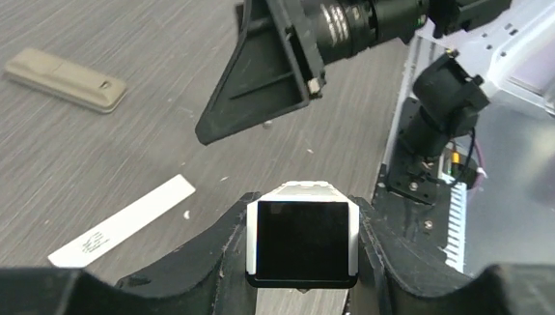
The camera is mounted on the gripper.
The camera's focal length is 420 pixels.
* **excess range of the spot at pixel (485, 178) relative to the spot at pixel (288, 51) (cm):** 33
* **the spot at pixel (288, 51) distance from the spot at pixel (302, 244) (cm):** 19
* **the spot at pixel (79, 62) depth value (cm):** 56
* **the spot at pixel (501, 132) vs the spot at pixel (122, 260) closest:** spot at pixel (122, 260)
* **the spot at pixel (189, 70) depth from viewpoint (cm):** 60
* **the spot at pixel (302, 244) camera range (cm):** 11
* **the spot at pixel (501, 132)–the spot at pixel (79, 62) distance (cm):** 65
